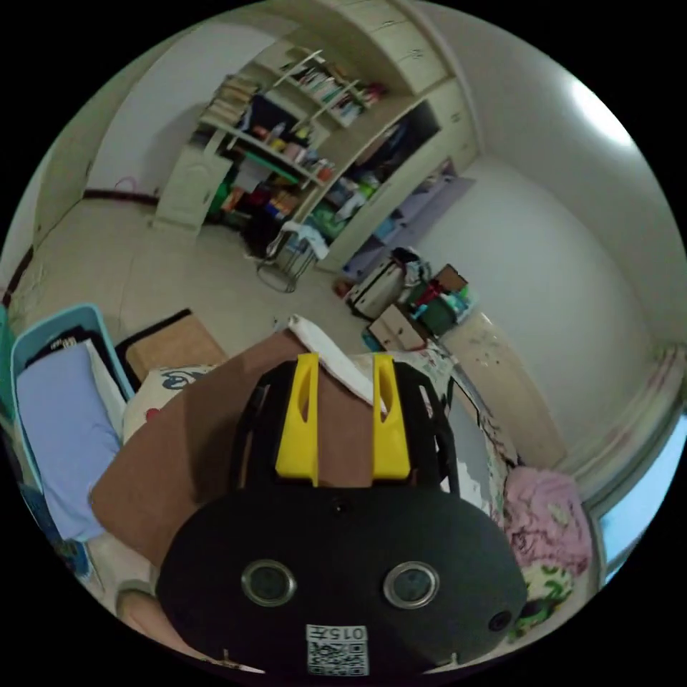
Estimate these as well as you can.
<question>Can you tell how far the point at (374, 335) is from the camera? Measure in feet.</question>
<answer>Estimated at 8.3 feet.</answer>
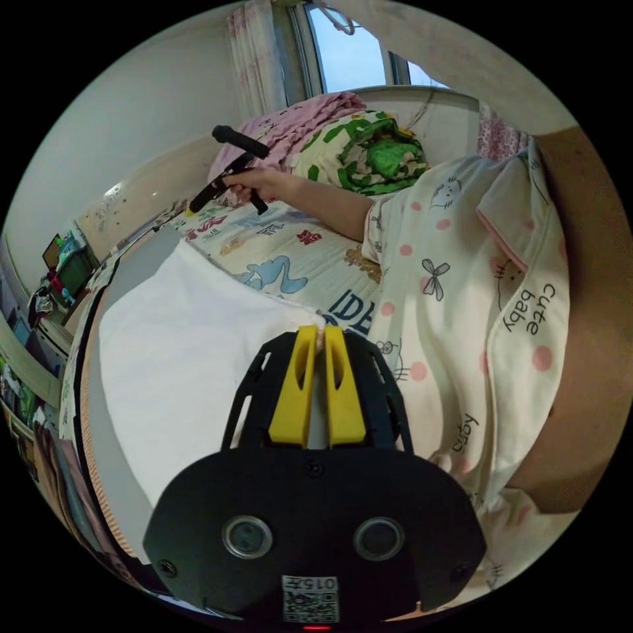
<question>Can you tell how far the point at (287, 241) is from the camera? Measure in feet.</question>
<answer>Estimated at 1.6 feet.</answer>
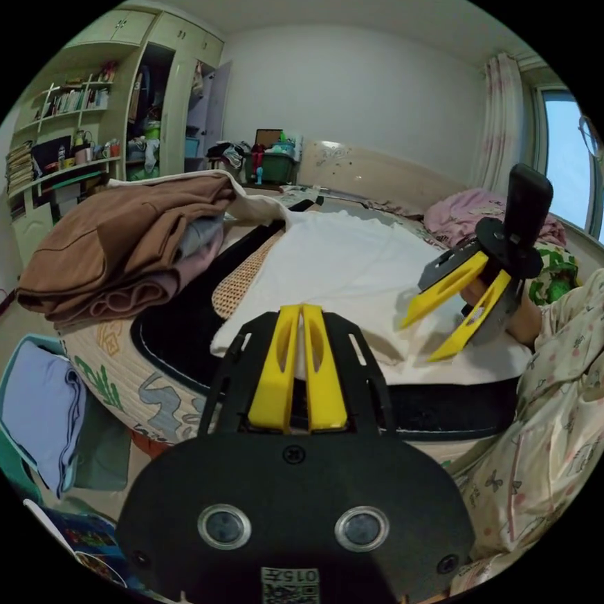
<question>Can you tell how far the point at (342, 132) is from the camera? Measure in feet.</question>
<answer>Estimated at 7.0 feet.</answer>
